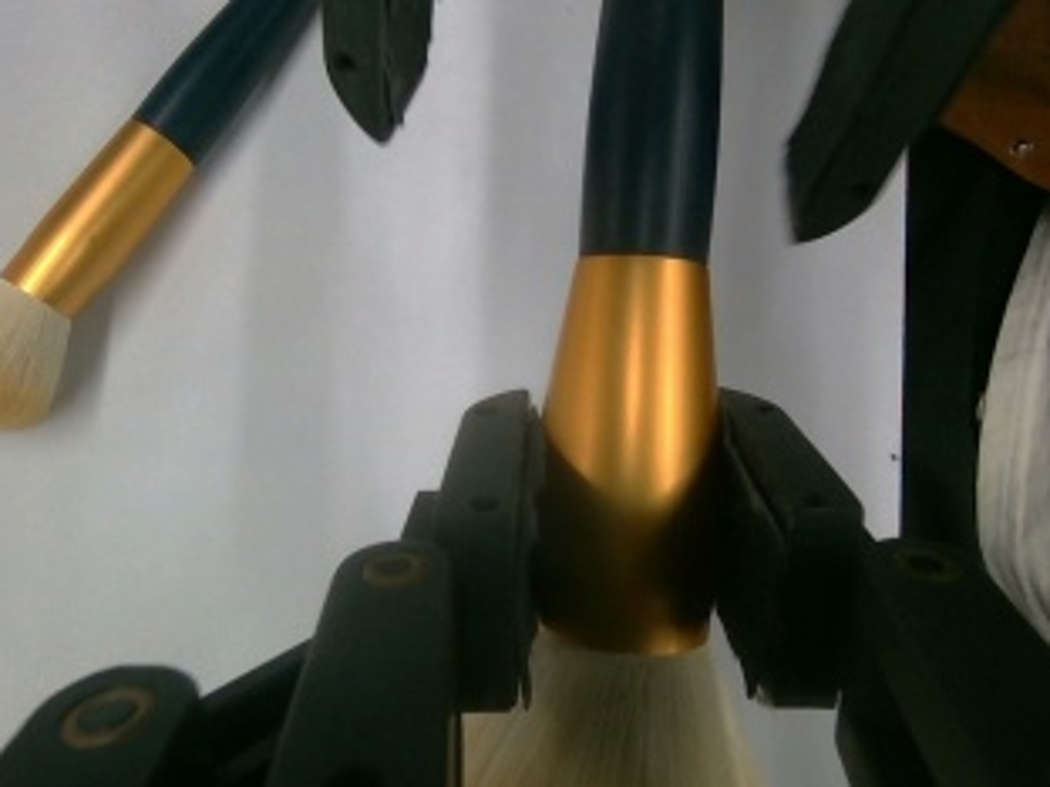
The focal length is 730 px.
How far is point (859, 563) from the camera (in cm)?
6.5
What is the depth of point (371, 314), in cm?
18.4
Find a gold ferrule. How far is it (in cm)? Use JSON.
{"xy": [79, 243], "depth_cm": 15.8}
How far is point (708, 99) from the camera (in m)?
0.08
